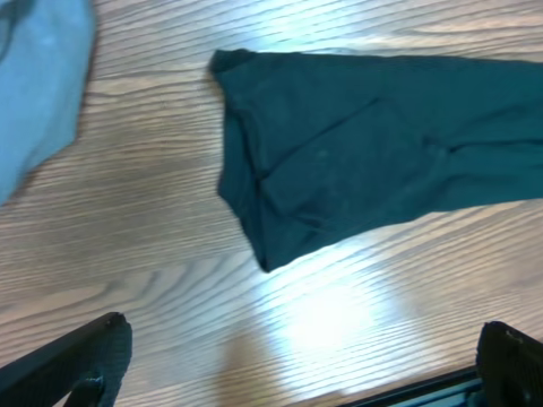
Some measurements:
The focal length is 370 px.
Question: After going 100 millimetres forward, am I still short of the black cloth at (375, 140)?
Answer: Yep

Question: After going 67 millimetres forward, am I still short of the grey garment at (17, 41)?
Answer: Yep

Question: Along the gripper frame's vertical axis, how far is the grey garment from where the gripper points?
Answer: Up by 64 millimetres

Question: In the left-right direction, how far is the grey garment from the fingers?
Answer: Left by 168 millimetres

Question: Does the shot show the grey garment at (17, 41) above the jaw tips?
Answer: Yep

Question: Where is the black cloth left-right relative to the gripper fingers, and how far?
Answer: Right by 61 millimetres

